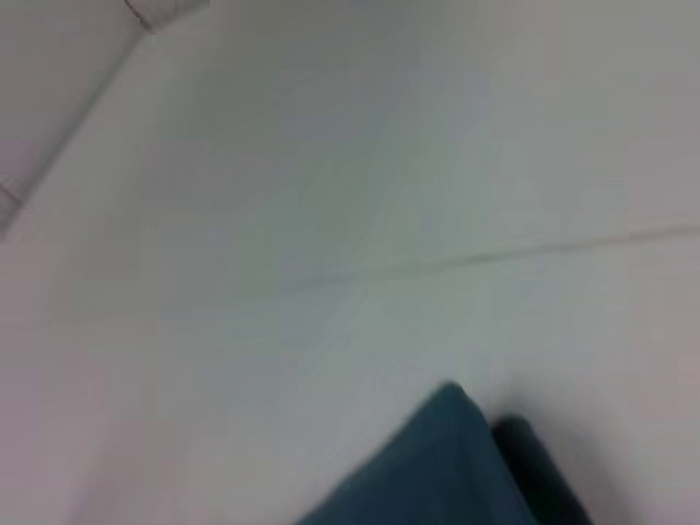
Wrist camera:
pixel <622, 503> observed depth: 273 millimeters
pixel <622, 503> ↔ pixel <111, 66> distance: 1024 millimeters
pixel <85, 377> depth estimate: 550 millimeters
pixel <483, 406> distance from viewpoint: 334 millimeters
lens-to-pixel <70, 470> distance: 480 millimeters
